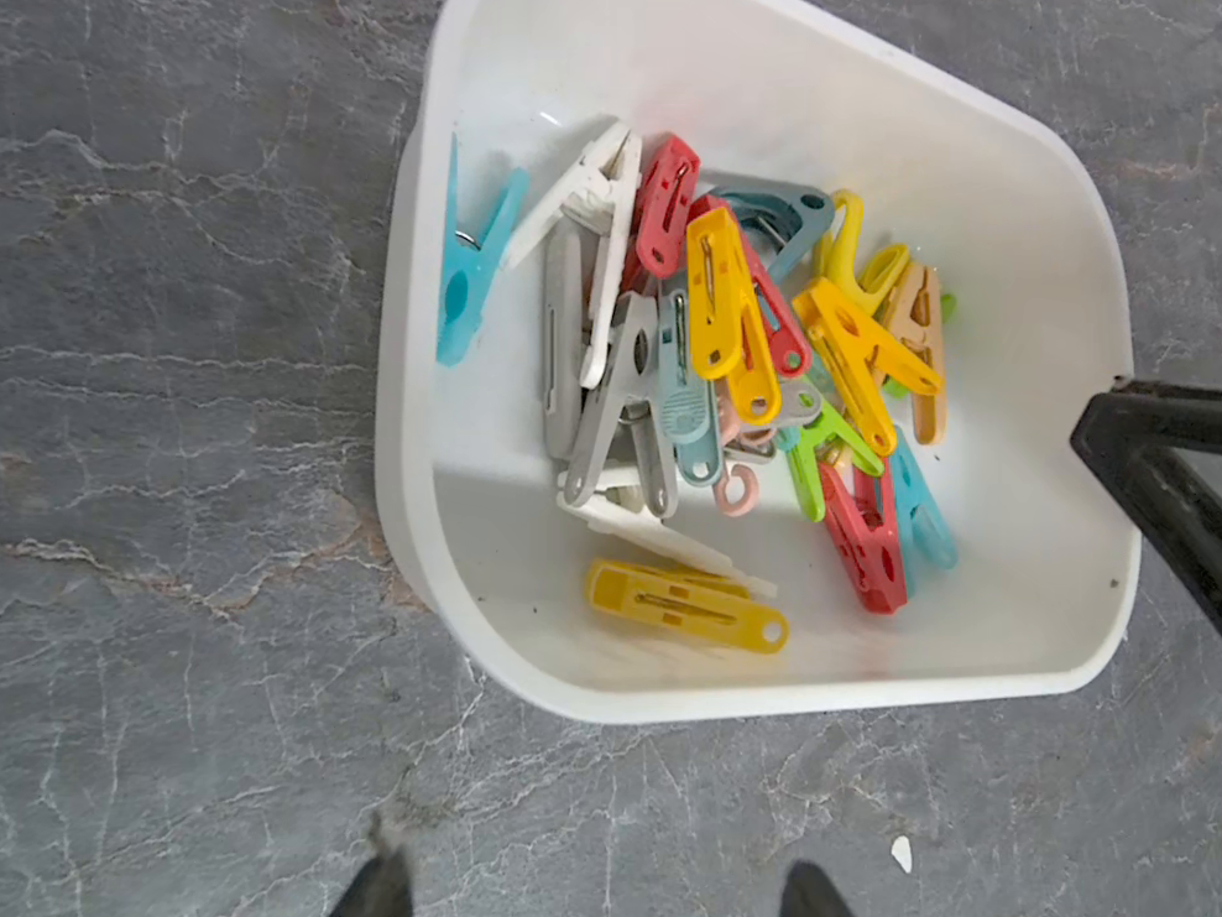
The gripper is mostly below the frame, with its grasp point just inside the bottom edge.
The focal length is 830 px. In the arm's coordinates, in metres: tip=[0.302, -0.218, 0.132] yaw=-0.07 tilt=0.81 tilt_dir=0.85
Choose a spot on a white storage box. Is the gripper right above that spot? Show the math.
White storage box: at (595, 22)
Going straight down, the gripper lands at: (312, 721)
Offset right in the picture ≈ 0.052 m
Offset up in the picture ≈ 0.160 m
Picture right, in the arm's axes = (cos(yaw), sin(yaw)) = (cos(-0.07), sin(-0.07)) = (0.998, -0.070)
Picture up, in the arm's axes = (-sin(yaw), cos(yaw)) = (0.070, 0.998)
Move = offset right × picture right + offset up × picture up = 0.052 × (0.998, -0.070) + 0.160 × (0.070, 0.998) = (0.063, 0.156) m
Target = tip + move = (0.302, -0.218) + (0.063, 0.156) = (0.365, -0.062) m
Length of the move = √(0.063² + 0.156²) = 0.168 m
Lined up (within 0.02 m)? 0.168 ≥ 0.02, so no
